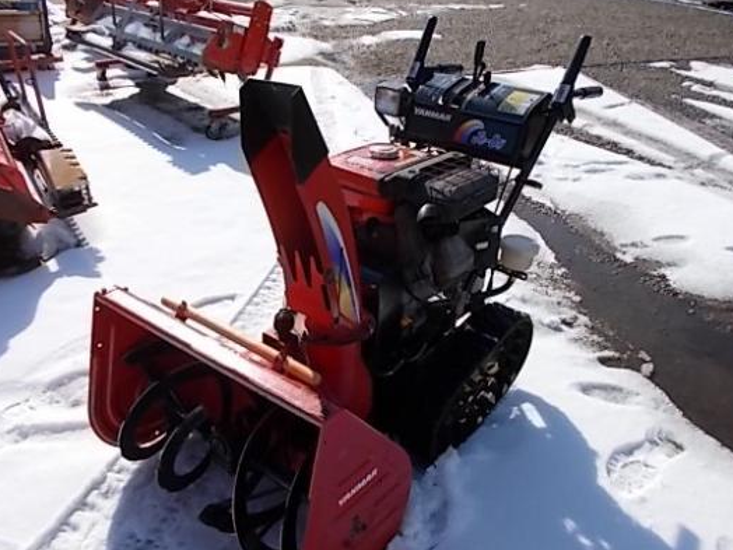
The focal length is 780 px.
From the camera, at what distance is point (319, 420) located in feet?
6.96

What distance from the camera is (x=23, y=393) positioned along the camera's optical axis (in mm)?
3438

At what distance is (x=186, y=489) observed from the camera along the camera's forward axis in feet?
9.50

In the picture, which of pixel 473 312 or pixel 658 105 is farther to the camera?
pixel 658 105

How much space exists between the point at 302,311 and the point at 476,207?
721mm

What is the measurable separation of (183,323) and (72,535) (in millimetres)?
842

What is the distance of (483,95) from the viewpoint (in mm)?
3014

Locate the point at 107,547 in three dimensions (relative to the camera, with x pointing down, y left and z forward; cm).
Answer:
(93, 88, 266)

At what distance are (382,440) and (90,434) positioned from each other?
147 cm

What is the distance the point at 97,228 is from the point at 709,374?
3.75 metres

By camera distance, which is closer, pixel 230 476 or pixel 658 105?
pixel 230 476

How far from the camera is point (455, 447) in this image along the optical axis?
10.3ft

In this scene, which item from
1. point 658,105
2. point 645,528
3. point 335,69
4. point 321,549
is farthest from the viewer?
point 335,69

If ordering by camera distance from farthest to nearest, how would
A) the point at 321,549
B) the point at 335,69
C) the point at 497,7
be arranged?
1. the point at 497,7
2. the point at 335,69
3. the point at 321,549

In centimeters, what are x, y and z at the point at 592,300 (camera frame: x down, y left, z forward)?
(14, -130, 451)

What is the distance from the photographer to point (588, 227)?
5408 millimetres

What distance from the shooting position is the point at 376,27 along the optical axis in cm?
1205

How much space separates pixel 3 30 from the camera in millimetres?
8806

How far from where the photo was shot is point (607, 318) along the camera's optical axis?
14.2 ft

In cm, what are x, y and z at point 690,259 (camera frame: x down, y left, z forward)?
(-10, -202, 491)

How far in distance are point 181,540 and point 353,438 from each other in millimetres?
882

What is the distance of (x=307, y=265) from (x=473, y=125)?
101cm
